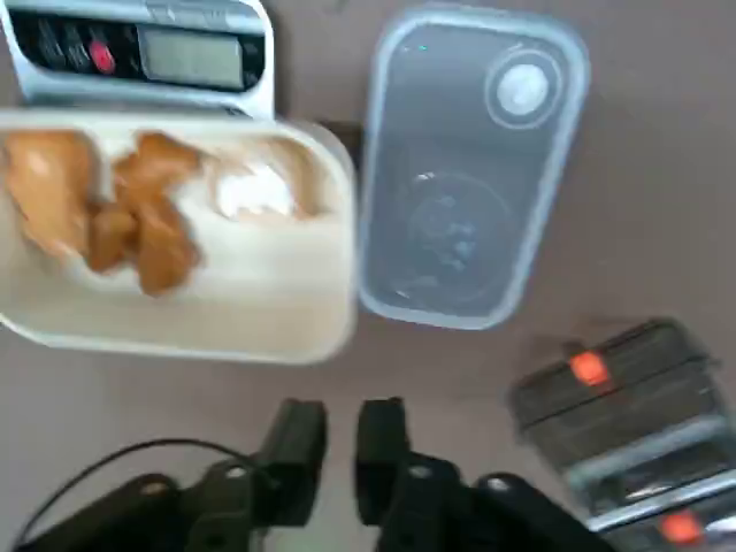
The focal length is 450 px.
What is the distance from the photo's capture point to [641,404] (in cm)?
33.5

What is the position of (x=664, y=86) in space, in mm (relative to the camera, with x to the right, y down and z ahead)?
(154, -102, 232)

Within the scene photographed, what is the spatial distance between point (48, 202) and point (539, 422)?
0.36 meters

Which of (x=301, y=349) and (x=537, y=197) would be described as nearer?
(x=301, y=349)

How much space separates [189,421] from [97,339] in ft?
0.62

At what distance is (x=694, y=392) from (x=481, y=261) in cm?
19.3

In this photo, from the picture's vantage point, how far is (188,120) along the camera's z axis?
0.602 ft

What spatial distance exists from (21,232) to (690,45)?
14.47 inches

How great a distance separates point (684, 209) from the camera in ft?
0.86

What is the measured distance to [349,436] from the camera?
0.39 meters

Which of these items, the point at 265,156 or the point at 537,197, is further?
the point at 537,197

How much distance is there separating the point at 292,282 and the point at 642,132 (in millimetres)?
215

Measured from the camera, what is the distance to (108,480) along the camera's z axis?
45.9 cm

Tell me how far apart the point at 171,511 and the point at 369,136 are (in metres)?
0.22

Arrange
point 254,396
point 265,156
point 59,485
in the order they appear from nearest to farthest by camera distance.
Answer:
1. point 265,156
2. point 254,396
3. point 59,485

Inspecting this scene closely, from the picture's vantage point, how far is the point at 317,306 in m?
0.25

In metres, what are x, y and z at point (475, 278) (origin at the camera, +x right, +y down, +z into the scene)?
(0.070, -0.001, 0.299)

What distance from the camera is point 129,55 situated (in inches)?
9.40

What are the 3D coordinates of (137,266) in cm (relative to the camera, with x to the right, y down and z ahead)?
(-13.9, -0.9, 26.2)

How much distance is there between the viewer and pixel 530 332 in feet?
1.03

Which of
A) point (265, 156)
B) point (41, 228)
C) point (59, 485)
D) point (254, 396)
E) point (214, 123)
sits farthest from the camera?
point (59, 485)

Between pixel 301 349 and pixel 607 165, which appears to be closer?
pixel 301 349

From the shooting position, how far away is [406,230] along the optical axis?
0.29m
